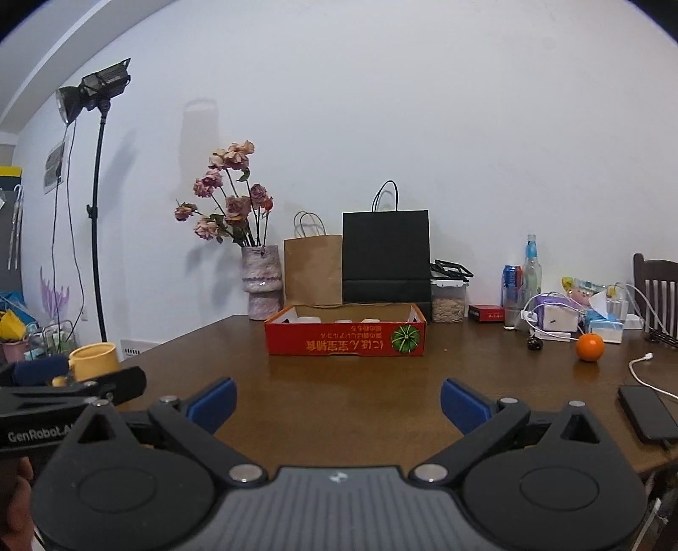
What's the range from the camera to the plain tan paper bag at (312, 271), in meters? No need to be exact.
0.98 m
How distant is the orange round fruit at (589, 346) from the shallow red cardboard box at (345, 337), in meters? No need to be exact.
0.50 m
The dark brown wooden table at (382, 394) further away than the shallow red cardboard box at (345, 337)? Answer yes or no.
no
How far is the orange round fruit at (589, 346) from where the picture was taken, in meters? No need to be exact.
0.47 m
What is the distance between the camera and the spot at pixel (270, 68), in meters? No need to be exact.
0.94 m
What depth does the camera see the matte black paper bag at (386, 257) at, in meters? No need to be exact.
0.88 m
What's the distance to the spot at pixel (237, 121) from the camera position, in meters? No need to be exact.
1.01 m
Depth reading at the spot at pixel (252, 193), in meters? No need to be exact.
0.85 m
